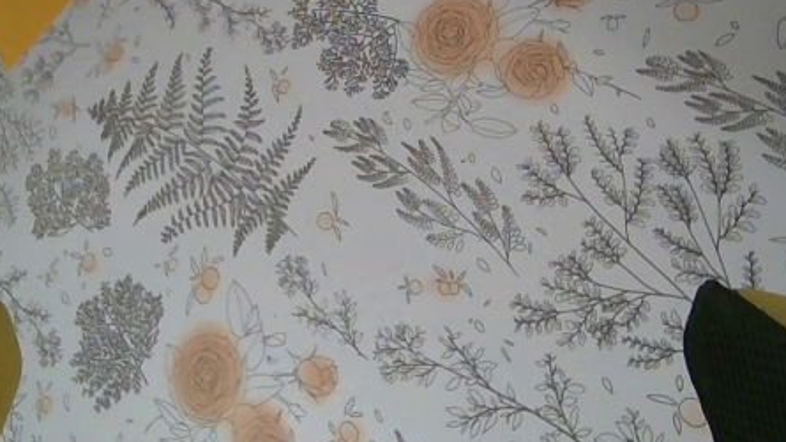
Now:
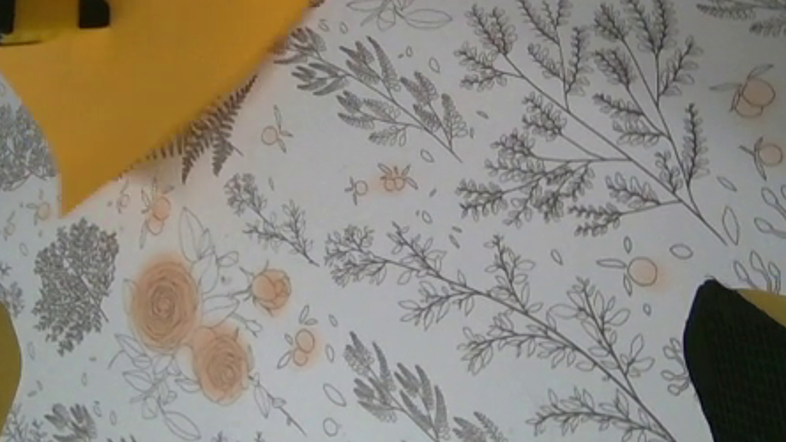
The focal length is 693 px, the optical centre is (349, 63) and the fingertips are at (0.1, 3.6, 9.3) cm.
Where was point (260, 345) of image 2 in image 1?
[303, 431]
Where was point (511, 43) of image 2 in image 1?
[574, 164]
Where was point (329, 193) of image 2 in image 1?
[382, 288]
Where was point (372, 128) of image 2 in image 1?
[430, 229]
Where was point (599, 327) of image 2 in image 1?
out of view
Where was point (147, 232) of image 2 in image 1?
[194, 300]
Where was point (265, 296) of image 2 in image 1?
[311, 382]
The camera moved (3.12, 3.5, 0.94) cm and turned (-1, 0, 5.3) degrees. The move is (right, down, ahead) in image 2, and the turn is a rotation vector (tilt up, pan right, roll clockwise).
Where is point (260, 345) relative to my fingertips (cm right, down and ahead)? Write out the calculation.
Match in image 1: (303, 431)
Lens distortion: small
Corrected for the turn = (303, 431) rotated by (1, 0, -5.3) degrees = (337, 418)
Shift in x = 337 − 260 = 77 px
Pixels from centre = 337 − 349 = -12 px
Depth = (focal length × move right − pixels from centre × move ahead) / shift = (693 × 3.12 − (-12) × 0.94) / 77 = (2162.16 − (-11.28)) / 77 = 2173.44 / 77 = 28.2 cm
Right of the camera = (x − centre x) × depth / focal length = (260 − 349) × 28.2 / 693 = -3.6 cm
Down from the camera = (y − centre y) × depth / focal length = (345 − 63) × 28.2 / 693 = 11.5 cm
Offset = (right, down, depth) − fingertips = (-3.6, 11.5, 28.2) − (0.1, 3.6, 9.3) = (-3.7, 7.9, 18.9) cm
Would closing now pinch that exact spot? no
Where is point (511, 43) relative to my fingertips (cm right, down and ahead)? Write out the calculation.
Match in image 1: (574, 164)
Lens distortion: small
Corrected for the turn = (574, 164) rotated by (1, 0, -5.3) degrees = (581, 131)
Shift in y = 131 − 43 = 88 px
Pixels from centre = 131 − 63 = 68 px
Depth = (focal length × move down − pixels from centre × move ahead) / shift = (693 × 3.5 − 68 × 0.94) / 88 = (2425.5 − 63.92) / 88 = 2361.58 / 88 = 26.8 cm
Right of the camera = (x − centre x) × depth / focal length = (511 − 349) × 26.8 / 693 = 6.3 cm
Down from the camera = (y − centre y) × depth / focal length = (43 − 63) × 26.8 / 693 = -0.8 cm
Offset = (right, down, depth) − fingertips = (6.3, -0.8, 26.8) − (0.1, 3.6, 9.3) = (6.2, -4.4, 17.5) cm
Would closing now pinch that exact spot? no
